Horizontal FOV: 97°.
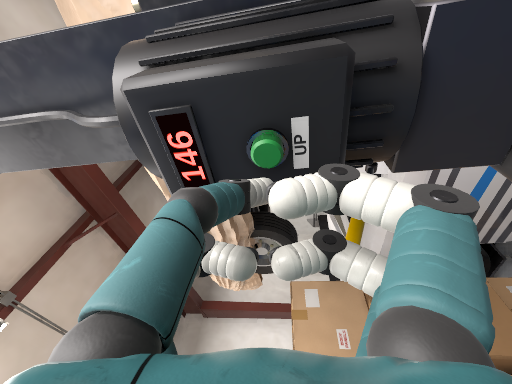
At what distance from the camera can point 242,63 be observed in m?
0.145

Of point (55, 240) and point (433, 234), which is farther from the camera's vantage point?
point (55, 240)

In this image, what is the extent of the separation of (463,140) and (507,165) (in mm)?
56

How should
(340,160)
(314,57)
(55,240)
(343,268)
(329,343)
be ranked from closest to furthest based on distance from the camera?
(343,268), (314,57), (340,160), (329,343), (55,240)

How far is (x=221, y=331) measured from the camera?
15.831ft

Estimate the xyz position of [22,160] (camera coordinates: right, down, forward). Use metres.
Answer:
(-0.495, -0.067, 0.483)

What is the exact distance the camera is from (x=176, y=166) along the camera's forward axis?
0.619 feet

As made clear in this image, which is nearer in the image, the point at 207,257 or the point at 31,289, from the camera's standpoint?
the point at 207,257

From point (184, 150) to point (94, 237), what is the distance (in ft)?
13.594

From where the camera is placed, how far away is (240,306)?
4.814m

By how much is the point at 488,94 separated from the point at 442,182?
1421 mm

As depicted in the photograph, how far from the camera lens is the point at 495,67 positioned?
6.85 inches

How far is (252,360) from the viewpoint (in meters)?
0.034

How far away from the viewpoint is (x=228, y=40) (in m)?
0.196

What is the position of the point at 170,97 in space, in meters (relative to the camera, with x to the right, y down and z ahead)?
(-0.059, -0.065, 0.158)

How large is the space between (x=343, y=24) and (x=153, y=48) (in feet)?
0.544

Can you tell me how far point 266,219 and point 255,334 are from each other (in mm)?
4002

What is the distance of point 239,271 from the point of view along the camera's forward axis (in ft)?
0.338

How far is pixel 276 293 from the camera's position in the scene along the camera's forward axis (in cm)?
529.9

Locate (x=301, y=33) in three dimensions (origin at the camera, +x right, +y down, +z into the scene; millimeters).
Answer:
(36, -124, 179)

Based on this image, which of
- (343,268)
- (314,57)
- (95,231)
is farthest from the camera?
(95,231)

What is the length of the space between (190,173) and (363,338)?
0.161 metres
